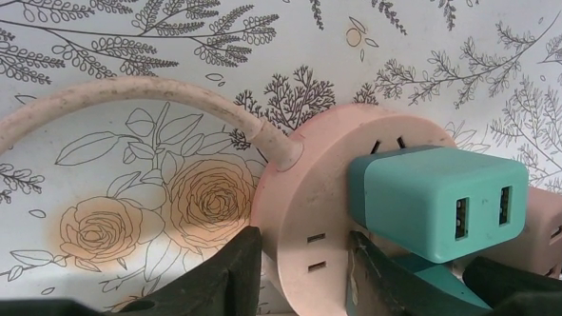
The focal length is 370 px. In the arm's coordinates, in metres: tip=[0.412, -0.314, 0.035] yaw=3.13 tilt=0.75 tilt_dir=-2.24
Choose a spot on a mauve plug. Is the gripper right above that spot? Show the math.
Mauve plug: at (552, 230)
Where the gripper would land: (303, 236)
Gap right in the image ≈ 0.070 m
Gap up in the image ≈ 0.008 m
Image right, in the arm's axes = (cos(yaw), sin(yaw)) = (cos(3.13), sin(3.13)) = (-1.000, 0.012)
Image up, in the arm's axes = (-sin(yaw), cos(yaw)) = (-0.012, -1.000)
Move = gap right × image right + gap up × image up = 0.070 × (-1.000, 0.012) + 0.008 × (-0.012, -1.000) = (-0.070, -0.007) m
Target = tip + move = (0.412, -0.314) + (-0.070, -0.007) = (0.342, -0.321) m
Length of the move = √((-0.070)² + (-0.007)²) = 0.070 m
Lined up (within 0.02 m)? 0.070 ≥ 0.02, so no
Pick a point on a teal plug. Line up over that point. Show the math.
Teal plug: at (436, 205)
Where the gripper would land: (303, 236)
Gap right in the image ≈ 0.014 m
Gap up in the image ≈ 0.027 m
Image right, in the arm's axes = (cos(yaw), sin(yaw)) = (cos(3.13), sin(3.13)) = (-1.000, 0.012)
Image up, in the arm's axes = (-sin(yaw), cos(yaw)) = (-0.012, -1.000)
Move = gap right × image right + gap up × image up = 0.014 × (-1.000, 0.012) + 0.027 × (-0.012, -1.000) = (-0.014, -0.027) m
Target = tip + move = (0.412, -0.314) + (-0.014, -0.027) = (0.398, -0.341) m
Length of the move = √((-0.014)² + (-0.027)²) = 0.030 m
Lined up before the move (within 0.02 m)? 0.030 ≥ 0.02, so no
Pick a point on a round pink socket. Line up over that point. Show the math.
Round pink socket: at (304, 198)
Where the gripper would land: (303, 236)
Gap right in the image ≈ -0.002 m
Gap up in the image ≈ 0.018 m
Image right, in the arm's axes = (cos(yaw), sin(yaw)) = (cos(3.13), sin(3.13)) = (-1.000, 0.012)
Image up, in the arm's axes = (-sin(yaw), cos(yaw)) = (-0.012, -1.000)
Move = gap right × image right + gap up × image up = -0.002 × (-1.000, 0.012) + 0.018 × (-0.012, -1.000) = (0.002, -0.018) m
Target = tip + move = (0.412, -0.314) + (0.002, -0.018) = (0.414, -0.332) m
Length of the move = √(0.002² + (-0.018)²) = 0.018 m
Lined up before the move (within 0.02 m)? 0.018 < 0.02, so yes
